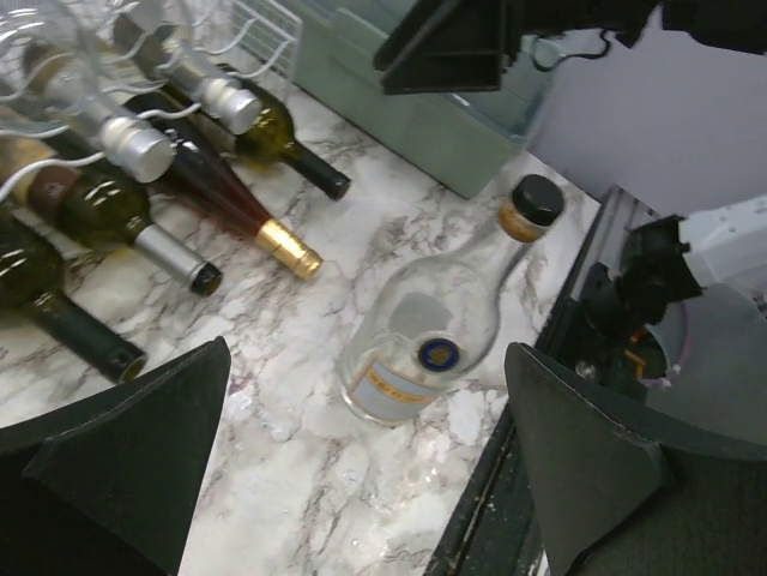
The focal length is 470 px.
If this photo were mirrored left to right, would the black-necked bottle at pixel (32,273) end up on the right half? Yes.
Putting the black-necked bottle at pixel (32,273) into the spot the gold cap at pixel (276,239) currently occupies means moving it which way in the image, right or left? Right.
